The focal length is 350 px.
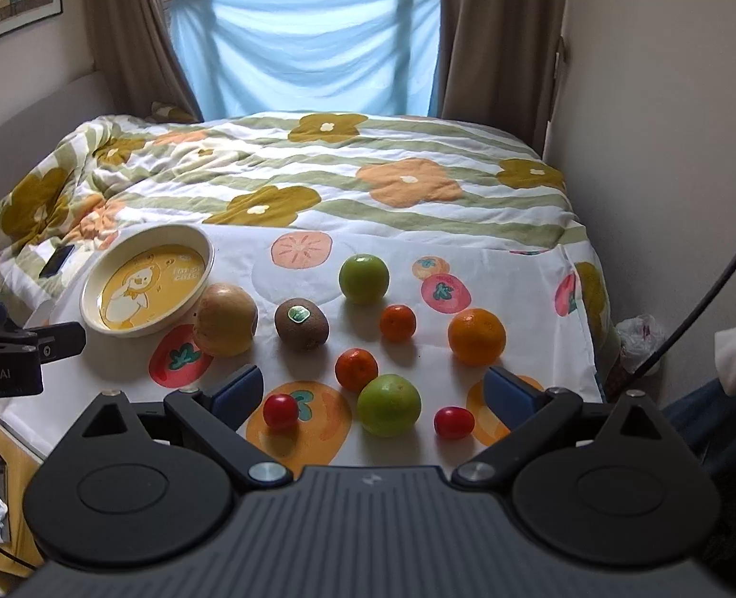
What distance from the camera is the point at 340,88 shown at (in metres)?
1.437

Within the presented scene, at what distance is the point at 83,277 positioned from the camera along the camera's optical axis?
411 millimetres

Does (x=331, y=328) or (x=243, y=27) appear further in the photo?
(x=243, y=27)

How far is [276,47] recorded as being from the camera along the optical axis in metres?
1.293

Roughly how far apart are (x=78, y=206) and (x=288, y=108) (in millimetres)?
1077

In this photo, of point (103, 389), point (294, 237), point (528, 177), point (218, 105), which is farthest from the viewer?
point (218, 105)

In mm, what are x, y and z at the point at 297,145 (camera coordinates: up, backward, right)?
(516, -1105, -240)

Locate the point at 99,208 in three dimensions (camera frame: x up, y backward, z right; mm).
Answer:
(287, -904, -890)

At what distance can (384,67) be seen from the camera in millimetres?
1362

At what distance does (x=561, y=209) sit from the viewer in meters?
0.795

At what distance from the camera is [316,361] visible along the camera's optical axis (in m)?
0.344

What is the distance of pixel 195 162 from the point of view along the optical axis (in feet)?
3.348

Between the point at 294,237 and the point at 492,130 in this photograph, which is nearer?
the point at 294,237

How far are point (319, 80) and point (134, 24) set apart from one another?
102.2cm

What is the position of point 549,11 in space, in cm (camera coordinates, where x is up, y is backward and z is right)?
(111.9, -90.7, 71.4)

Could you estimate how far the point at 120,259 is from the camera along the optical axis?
418 mm

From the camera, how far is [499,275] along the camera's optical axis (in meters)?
0.429

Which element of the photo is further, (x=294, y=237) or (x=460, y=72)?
(x=460, y=72)

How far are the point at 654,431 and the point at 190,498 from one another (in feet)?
0.324

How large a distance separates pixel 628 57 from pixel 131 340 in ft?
4.257

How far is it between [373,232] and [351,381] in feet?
1.687

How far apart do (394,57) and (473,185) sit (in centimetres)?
87.9

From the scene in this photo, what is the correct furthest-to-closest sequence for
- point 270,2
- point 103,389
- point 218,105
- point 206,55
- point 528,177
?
point 218,105, point 206,55, point 270,2, point 528,177, point 103,389
